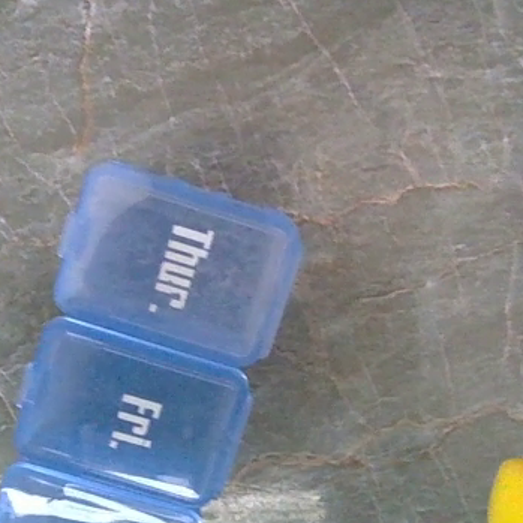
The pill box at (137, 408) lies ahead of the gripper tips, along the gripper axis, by 1.5cm.
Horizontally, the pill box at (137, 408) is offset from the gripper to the left.
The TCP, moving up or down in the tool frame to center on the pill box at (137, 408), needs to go 0.4cm up.
